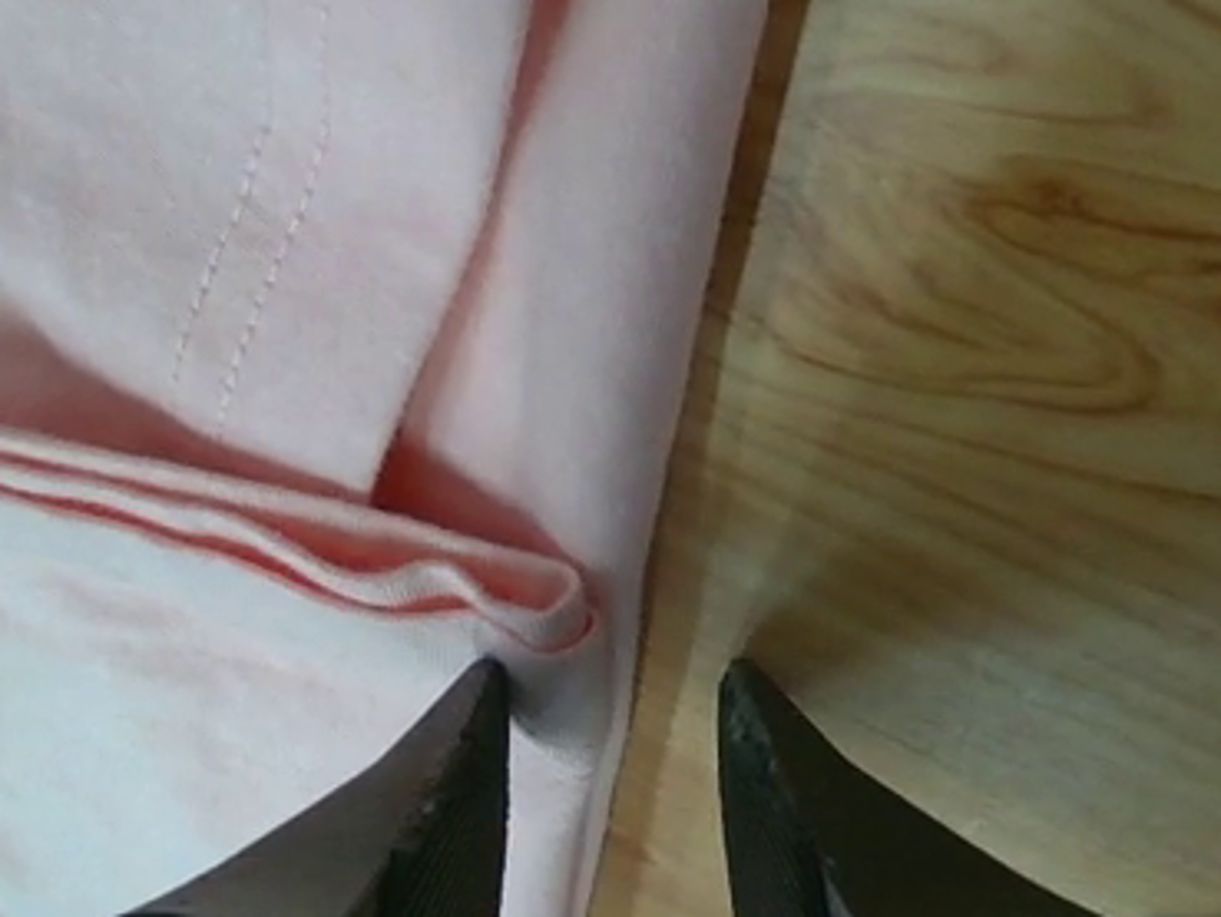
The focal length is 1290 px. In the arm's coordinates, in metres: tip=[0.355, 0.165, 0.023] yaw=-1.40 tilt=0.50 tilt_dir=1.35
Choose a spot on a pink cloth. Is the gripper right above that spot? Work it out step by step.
Pink cloth: pixel (157, 167)
Spot straight below the gripper: (614, 699)
Offset right in the picture: about -0.047 m
Offset up in the picture: about 0.059 m
Picture right, in the arm's axes = (cos(yaw), sin(yaw)) = (cos(-1.40), sin(-1.40)) = (0.170, -0.985)
Picture up, in the arm's axes = (-sin(yaw), cos(yaw)) = (0.985, 0.170)
Move = offset right * picture right + offset up * picture up = -0.047 * (0.170, -0.985) + 0.059 * (0.985, 0.170) = (0.050, 0.056) m
New position = tip + move = (0.355, 0.165) + (0.050, 0.056) = (0.405, 0.221) m
Distance to move = sqrt(0.050^2 + 0.056^2) = 0.075 m
Lined up (within 0.02 m)? 0.075 >= 0.02, so no
